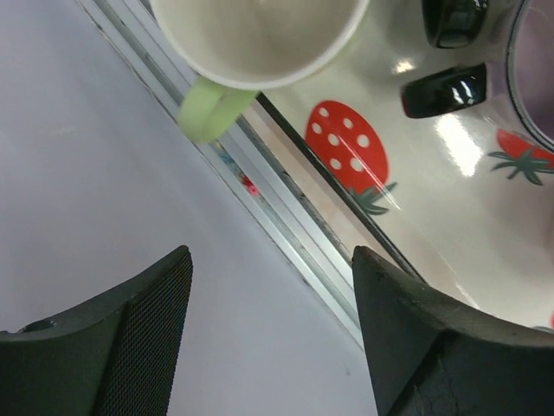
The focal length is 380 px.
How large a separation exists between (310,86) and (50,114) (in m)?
0.146

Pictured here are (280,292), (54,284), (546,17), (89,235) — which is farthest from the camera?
(280,292)

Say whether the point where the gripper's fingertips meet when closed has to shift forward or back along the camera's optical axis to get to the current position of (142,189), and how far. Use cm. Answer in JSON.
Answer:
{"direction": "forward", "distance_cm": 7.1}

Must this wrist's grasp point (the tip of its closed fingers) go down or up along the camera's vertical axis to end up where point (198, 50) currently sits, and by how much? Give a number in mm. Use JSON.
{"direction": "up", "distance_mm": 80}

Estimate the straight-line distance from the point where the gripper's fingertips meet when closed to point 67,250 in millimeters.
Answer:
87

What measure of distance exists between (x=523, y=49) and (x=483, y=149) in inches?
2.23

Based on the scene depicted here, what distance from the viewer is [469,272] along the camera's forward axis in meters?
0.253

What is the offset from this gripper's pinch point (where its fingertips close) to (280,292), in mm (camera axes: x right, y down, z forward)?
(4, 47, 143)

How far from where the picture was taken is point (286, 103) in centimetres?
23.3

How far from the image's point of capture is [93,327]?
71 mm

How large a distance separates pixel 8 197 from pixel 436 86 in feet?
0.585

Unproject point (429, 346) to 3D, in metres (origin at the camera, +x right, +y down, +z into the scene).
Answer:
(0.032, 0.029, 0.079)

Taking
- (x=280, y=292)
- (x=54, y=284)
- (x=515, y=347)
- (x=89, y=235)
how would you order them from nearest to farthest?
(x=515, y=347)
(x=54, y=284)
(x=89, y=235)
(x=280, y=292)

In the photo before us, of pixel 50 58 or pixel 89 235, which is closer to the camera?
pixel 89 235

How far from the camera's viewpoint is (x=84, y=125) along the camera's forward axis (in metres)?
0.208

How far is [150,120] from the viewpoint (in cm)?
27.3

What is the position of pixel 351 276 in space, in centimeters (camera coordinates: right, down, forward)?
(5.8, 5.4, 29.6)

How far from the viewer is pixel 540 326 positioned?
0.254 meters

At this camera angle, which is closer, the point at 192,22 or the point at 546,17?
the point at 192,22

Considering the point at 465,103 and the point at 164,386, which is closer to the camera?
the point at 164,386

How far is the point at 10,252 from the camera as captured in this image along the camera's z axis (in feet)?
0.443

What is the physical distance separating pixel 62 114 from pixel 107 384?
6.85 inches

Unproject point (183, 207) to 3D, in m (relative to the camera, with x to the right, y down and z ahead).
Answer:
(-0.062, 0.000, 0.247)

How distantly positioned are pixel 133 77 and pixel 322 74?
0.156 m

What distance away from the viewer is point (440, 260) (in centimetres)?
25.4

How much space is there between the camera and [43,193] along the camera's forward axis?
0.161 metres

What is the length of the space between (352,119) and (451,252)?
0.111 m
